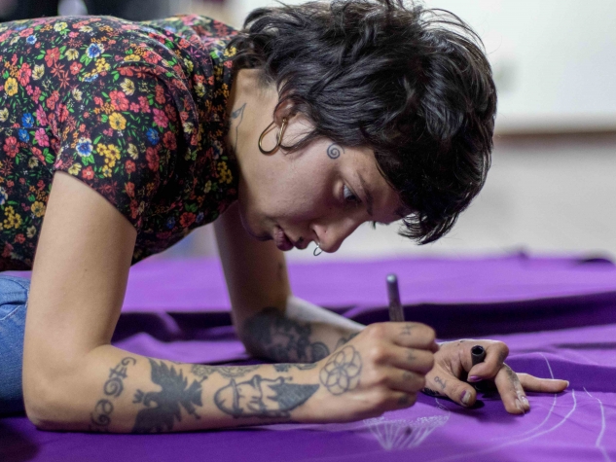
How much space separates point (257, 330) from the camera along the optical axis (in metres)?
1.36

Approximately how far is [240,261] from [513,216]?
2222 millimetres

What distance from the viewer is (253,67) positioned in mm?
1082

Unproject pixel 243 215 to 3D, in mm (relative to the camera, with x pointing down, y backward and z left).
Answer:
(-21, -1101, 89)

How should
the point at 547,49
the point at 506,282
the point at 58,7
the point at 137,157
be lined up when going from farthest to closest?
the point at 547,49
the point at 58,7
the point at 506,282
the point at 137,157

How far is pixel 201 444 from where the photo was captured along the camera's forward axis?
90 cm

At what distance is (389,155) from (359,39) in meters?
0.15

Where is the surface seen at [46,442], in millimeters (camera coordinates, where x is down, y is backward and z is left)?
(250, -933, 310)

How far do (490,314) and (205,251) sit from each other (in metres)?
1.58

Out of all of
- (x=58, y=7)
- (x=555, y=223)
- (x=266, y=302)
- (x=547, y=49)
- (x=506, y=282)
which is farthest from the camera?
(x=547, y=49)

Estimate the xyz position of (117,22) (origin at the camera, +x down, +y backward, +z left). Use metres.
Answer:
(-0.27, -1.02, 0.25)

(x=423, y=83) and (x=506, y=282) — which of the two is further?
(x=506, y=282)

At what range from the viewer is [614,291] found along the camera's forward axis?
60.2 inches

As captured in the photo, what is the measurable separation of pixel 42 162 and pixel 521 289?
1240mm

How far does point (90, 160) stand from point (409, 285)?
1283 millimetres

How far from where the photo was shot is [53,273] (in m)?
0.85

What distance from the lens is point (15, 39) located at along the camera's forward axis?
104 cm

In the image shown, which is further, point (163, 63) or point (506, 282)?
point (506, 282)

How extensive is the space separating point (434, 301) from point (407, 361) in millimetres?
872

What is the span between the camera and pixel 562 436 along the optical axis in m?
0.94

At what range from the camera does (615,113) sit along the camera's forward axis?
21.7 ft

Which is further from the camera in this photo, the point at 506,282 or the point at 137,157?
the point at 506,282

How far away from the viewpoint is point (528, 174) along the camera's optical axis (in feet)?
15.6
